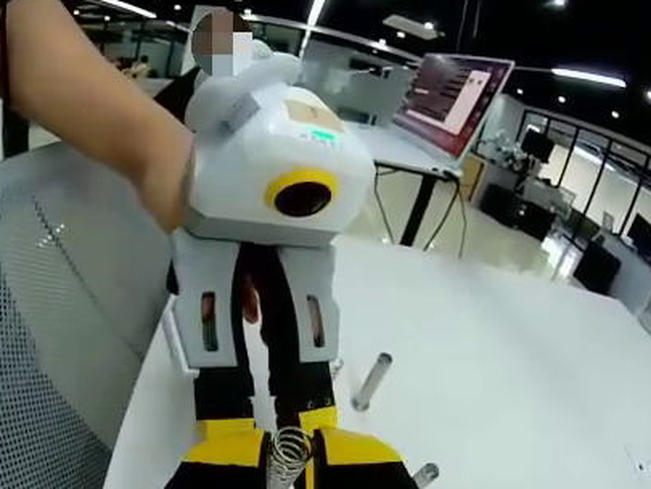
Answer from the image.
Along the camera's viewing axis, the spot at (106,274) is 252 millimeters out.
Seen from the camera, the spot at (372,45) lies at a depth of 5083 millimeters.
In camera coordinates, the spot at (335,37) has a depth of 5079 millimeters.
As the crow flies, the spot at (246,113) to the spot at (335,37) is 6080 millimeters.
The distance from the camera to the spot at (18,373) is 134 millimeters.
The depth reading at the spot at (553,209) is 4436 millimeters.
